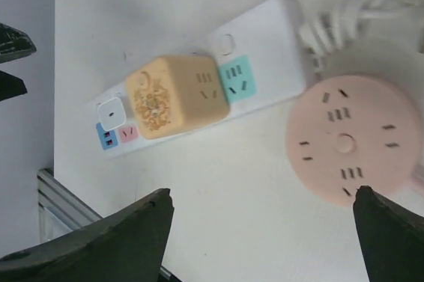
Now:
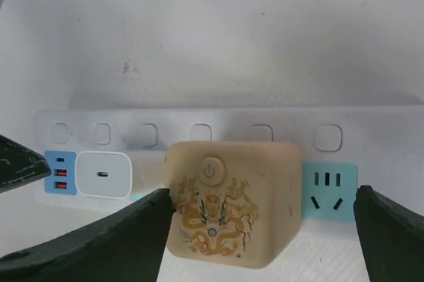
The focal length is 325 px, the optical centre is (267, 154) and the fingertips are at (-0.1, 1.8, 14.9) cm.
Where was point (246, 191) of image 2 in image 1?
[160, 83]
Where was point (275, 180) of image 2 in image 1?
[174, 72]
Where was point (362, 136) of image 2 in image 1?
[243, 34]
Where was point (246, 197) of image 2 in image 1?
[161, 87]
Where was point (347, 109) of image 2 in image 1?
[232, 21]
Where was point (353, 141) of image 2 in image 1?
[239, 40]
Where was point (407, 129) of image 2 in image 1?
[265, 19]
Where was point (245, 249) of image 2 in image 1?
[170, 116]
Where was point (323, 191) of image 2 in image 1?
[233, 81]
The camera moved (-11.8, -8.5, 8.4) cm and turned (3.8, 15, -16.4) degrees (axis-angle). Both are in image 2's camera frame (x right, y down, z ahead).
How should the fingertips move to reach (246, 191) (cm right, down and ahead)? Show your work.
Same point in image 1: (160, 83)
Lens distortion: small
Without the rotation = (160, 83) rotated by (-3.8, -15, 16.4) degrees = (84, 55)
Parallax in x = 84 - 246 = -162 px
Pixels from centre = 84 - 267 = -183 px
Depth = (focal length * move right - pixels from centre * move ahead) / parallax = (325 * (-11.8) - (-183) * 8.4) / (-162) = (-3835 - (-1537.2)) / (-162) = -2297.8 / (-162) = 14.2 cm
Right of the camera = (x - centre x) * depth / focal length = (246 - 267) * 14.2 / 325 = -0.9 cm
Down from the camera = (y - centre y) * depth / focal length = (191 - 154) * 14.2 / 325 = 1.6 cm
Offset = (right, down, depth) - fingertips = (-0.9, 1.6, 14.2) - (-0.1, 1.8, 14.9) = (-0.8, -0.2, -0.7) cm
If I closed now, would that point be between the fingertips? yes
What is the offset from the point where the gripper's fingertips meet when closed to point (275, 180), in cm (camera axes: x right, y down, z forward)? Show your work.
Same point in image 1: (174, 72)
Lens distortion: small
Without the rotation = (174, 72) rotated by (-3.8, -15, 16.4) degrees = (104, 49)
Parallax in x = 104 - 275 = -171 px
Pixels from centre = 104 - 267 = -163 px
Depth = (focal length * move right - pixels from centre * move ahead) / parallax = (325 * (-11.8) - (-163) * 8.4) / (-171) = (-3835 - (-1369.2)) / (-171) = -2465.8 / (-171) = 14.4 cm
Right of the camera = (x - centre x) * depth / focal length = (275 - 267) * 14.4 / 325 = 0.4 cm
Down from the camera = (y - centre y) * depth / focal length = (180 - 154) * 14.4 / 325 = 1.2 cm
Offset = (right, down, depth) - fingertips = (0.4, 1.2, 14.4) - (-0.1, 1.8, 14.9) = (0.5, -0.6, -0.5) cm
If I closed now, would that point be between the fingertips? yes
